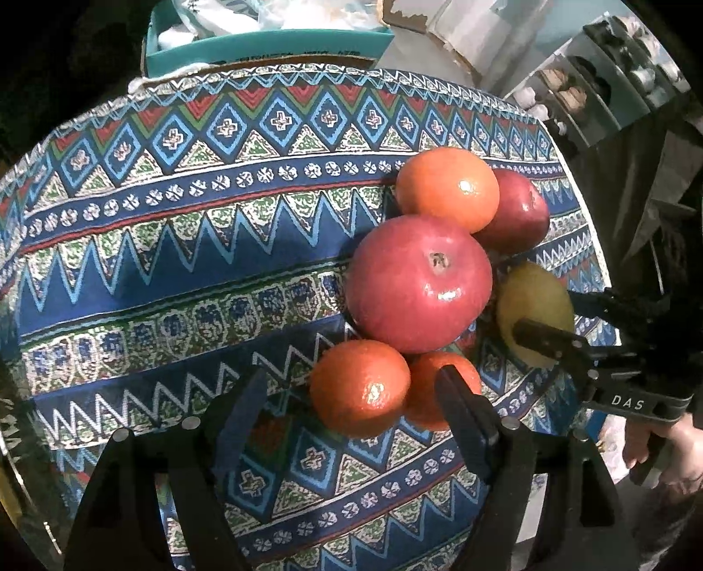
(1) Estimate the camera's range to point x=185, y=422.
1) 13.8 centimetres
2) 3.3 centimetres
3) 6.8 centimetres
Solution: 3
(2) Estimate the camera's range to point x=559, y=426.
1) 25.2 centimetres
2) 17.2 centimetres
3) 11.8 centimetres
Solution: 2
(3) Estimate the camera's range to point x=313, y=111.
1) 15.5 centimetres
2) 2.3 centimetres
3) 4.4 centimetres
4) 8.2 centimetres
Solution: 1
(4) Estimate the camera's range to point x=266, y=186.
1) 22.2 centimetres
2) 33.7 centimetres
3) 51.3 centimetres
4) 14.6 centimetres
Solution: 4
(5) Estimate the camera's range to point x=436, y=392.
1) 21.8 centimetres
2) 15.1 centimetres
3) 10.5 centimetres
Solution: 3
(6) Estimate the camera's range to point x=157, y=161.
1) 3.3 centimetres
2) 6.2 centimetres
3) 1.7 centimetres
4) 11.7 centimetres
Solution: 4
